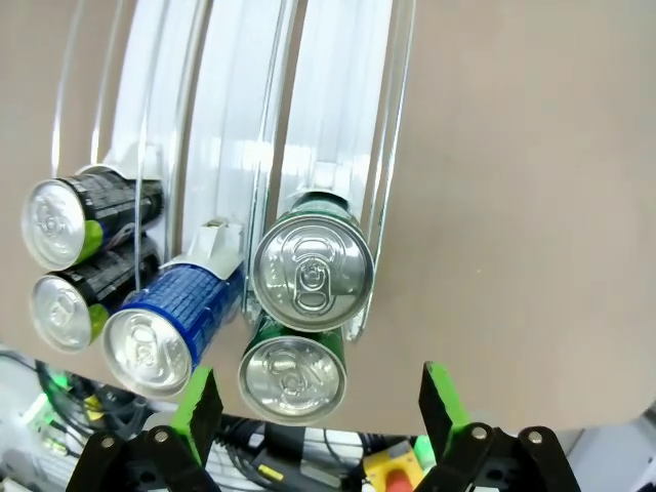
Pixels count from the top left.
Looking at the green can located at (313,268), how wide is it?
[A] 5.1 cm
[B] 2.5 cm
=> A
Which is at a greater distance from the camera, the rack located at (338,92) or the green can located at (313,268)?
[A] the rack
[B] the green can
=> A
Next, the distance between the green can located at (313,268) and the rack located at (338,92).
[A] 3.9 cm
[B] 8.1 cm
[C] 1.9 cm
[D] 16.5 cm
=> D
